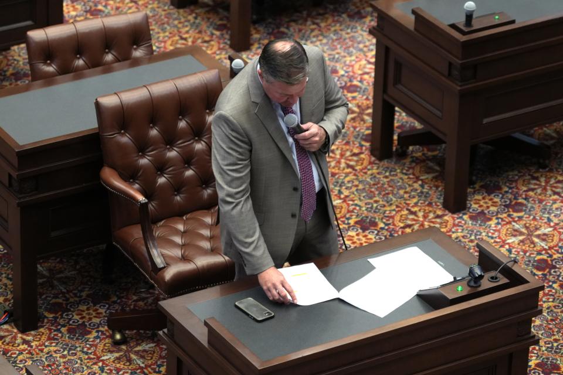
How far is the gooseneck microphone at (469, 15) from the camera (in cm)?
1076.8
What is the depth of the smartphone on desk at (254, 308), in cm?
730.5
